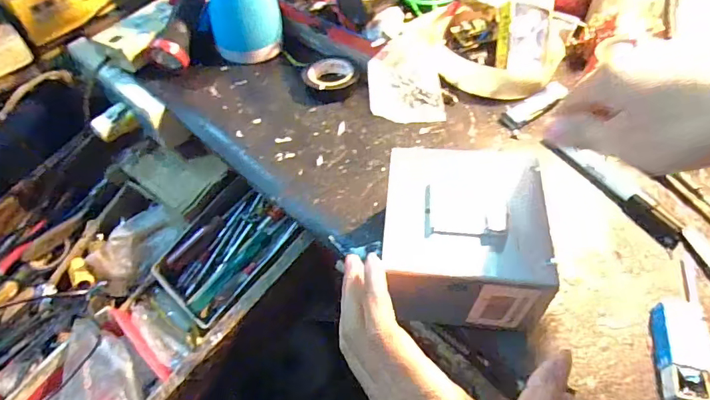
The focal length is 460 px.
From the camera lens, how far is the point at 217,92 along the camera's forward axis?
52.6 cm

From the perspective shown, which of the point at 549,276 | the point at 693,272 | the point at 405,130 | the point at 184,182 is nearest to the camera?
the point at 549,276

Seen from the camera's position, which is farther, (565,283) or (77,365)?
(77,365)

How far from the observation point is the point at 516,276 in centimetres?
28.9

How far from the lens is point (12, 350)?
549mm

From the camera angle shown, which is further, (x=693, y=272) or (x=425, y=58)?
(x=425, y=58)

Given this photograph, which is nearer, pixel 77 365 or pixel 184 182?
pixel 77 365

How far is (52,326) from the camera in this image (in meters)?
0.531

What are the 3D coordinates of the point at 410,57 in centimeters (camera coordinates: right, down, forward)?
(6.1, -15.5, 49.9)

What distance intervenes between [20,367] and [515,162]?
59.2cm

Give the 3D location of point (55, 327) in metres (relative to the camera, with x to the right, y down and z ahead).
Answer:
(-0.346, 0.147, 0.530)

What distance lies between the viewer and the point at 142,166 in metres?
0.582

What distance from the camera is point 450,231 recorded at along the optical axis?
0.309 m

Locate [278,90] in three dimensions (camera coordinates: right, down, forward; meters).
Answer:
(-0.088, -0.126, 0.525)

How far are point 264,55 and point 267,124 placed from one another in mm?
105

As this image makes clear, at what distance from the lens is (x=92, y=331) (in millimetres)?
488

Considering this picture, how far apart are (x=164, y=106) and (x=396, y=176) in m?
0.314

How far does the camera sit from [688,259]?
0.378 meters

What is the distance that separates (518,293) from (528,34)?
0.310 m

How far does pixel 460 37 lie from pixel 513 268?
0.343 metres

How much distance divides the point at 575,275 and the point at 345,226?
0.626 ft

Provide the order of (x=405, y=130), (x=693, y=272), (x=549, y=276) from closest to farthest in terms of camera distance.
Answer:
(x=549, y=276), (x=693, y=272), (x=405, y=130)

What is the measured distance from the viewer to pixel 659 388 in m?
0.321
